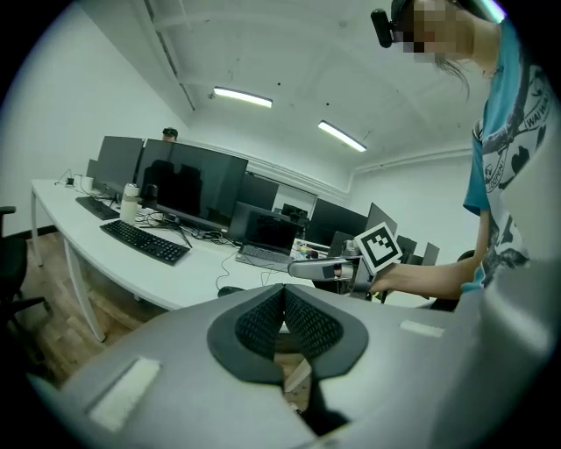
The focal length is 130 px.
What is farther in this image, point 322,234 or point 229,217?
point 322,234

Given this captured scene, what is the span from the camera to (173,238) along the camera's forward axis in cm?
54.1

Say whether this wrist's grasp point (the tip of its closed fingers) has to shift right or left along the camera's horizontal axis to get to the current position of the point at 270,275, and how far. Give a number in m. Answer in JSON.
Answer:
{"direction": "left", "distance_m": 0.060}

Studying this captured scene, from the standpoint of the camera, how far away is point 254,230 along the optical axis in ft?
2.609

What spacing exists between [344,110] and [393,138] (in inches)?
50.69

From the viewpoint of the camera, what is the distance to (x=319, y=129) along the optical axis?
9.340ft

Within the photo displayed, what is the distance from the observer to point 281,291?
0.101 metres

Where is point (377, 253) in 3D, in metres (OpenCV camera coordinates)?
(0.147, 0.050, 0.176)

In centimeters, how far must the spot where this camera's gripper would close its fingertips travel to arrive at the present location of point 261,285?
39.7

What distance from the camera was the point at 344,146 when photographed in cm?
314.4

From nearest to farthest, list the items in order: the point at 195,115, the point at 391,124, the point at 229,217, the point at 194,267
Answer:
the point at 194,267 < the point at 229,217 < the point at 391,124 < the point at 195,115

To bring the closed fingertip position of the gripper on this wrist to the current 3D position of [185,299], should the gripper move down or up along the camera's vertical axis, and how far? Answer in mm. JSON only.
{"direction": "down", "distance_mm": 147}

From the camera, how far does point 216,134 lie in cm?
292.9

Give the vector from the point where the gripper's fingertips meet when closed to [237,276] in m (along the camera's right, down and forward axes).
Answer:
(-0.174, 0.152, 0.349)

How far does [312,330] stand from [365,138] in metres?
3.779

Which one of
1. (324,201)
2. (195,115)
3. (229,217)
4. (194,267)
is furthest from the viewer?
(195,115)

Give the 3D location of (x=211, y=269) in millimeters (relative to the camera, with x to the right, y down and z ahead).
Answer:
(-263, 179, 442)

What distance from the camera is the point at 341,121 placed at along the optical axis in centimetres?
238.1

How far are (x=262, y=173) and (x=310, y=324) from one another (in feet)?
12.490

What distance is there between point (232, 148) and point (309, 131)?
204.4 centimetres

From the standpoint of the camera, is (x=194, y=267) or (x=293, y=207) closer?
(x=194, y=267)

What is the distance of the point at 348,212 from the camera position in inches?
42.62

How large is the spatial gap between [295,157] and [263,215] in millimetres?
3114

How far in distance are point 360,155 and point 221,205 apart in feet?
13.169

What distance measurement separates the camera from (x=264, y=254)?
2.371 feet

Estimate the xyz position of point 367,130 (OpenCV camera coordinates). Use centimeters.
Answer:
(189.1, -203.8, 229.4)
